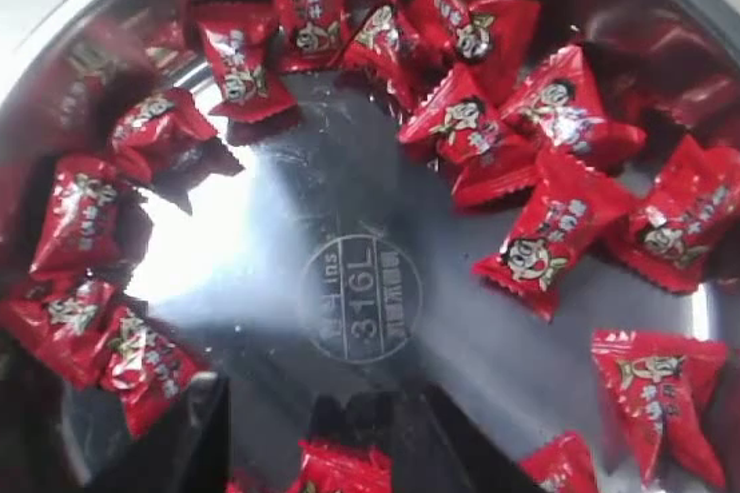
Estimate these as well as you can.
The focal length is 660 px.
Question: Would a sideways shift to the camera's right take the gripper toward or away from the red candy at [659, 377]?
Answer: toward

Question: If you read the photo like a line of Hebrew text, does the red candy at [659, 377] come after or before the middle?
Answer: before

